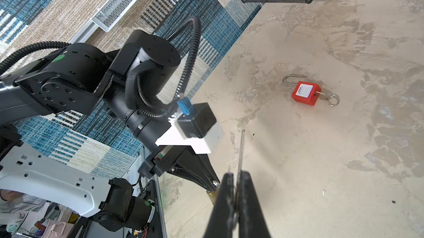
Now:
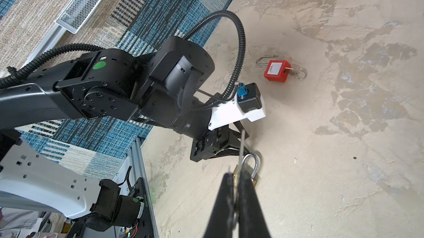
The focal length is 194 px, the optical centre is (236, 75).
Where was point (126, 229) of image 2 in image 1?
[135, 231]
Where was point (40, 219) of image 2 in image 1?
[48, 203]
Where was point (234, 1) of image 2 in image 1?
[260, 14]
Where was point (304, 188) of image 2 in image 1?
[333, 225]
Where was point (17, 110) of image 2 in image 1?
moved
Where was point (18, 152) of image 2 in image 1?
moved
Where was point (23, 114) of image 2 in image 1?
moved
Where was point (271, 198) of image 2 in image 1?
[295, 228]
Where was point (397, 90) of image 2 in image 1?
out of view
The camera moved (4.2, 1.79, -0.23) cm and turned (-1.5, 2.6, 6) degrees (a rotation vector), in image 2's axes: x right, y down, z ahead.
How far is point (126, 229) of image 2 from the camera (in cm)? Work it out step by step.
In image 1: (135, 231)
Lens distortion: small, but non-square pixels can throw off triangulation
Estimated depth ≈ 50.8 cm
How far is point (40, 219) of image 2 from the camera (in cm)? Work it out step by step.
In image 1: (48, 203)
Lens distortion: small, but non-square pixels can throw off triangulation
Estimated depth ≈ 106.0 cm
